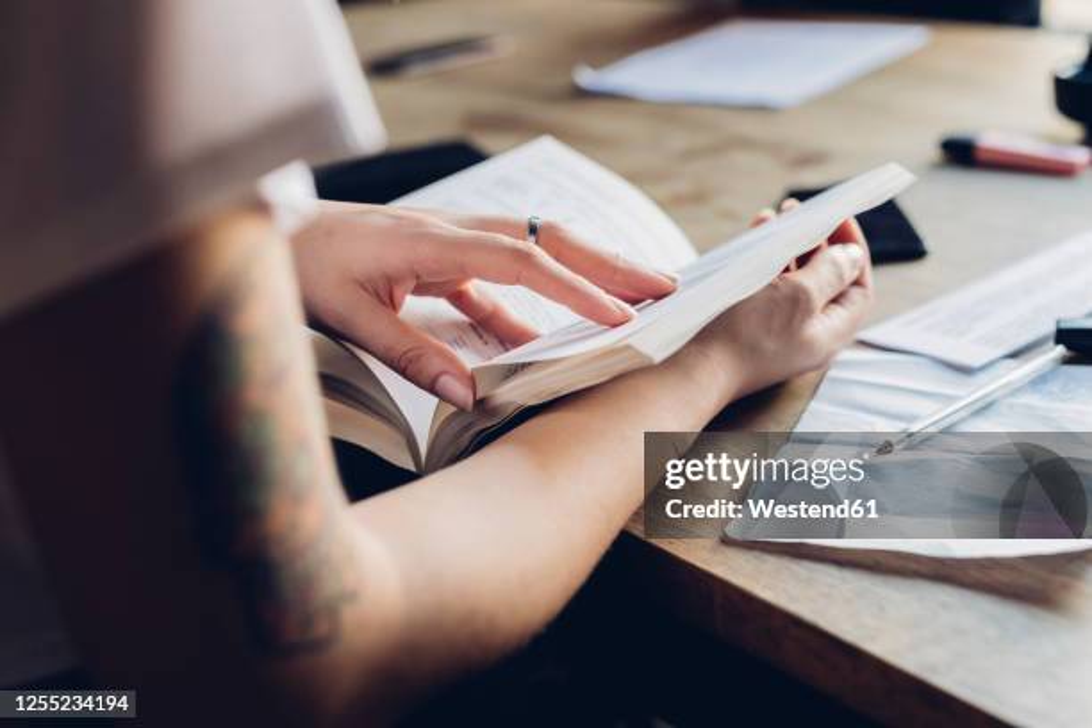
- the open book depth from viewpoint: 31 in
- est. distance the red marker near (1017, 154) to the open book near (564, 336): 16 in
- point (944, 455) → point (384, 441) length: 9 in
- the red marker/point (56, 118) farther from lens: the red marker
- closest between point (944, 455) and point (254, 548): point (254, 548)
